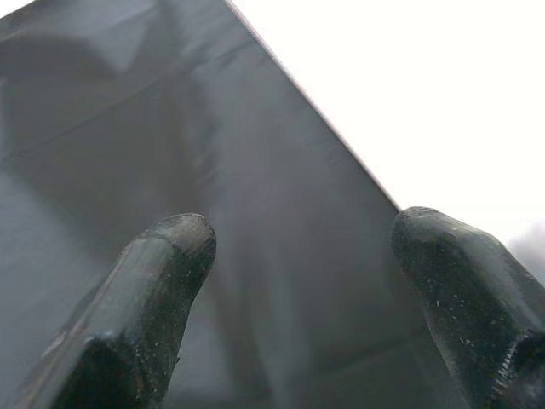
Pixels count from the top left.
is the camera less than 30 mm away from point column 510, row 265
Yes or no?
no
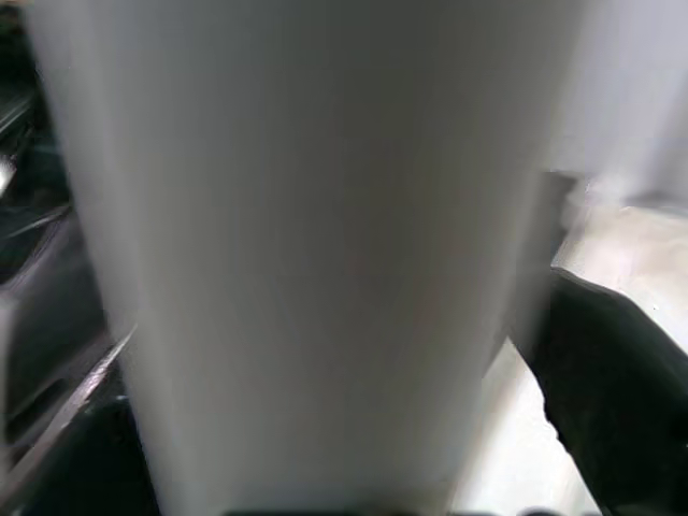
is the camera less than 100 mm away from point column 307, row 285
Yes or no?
yes
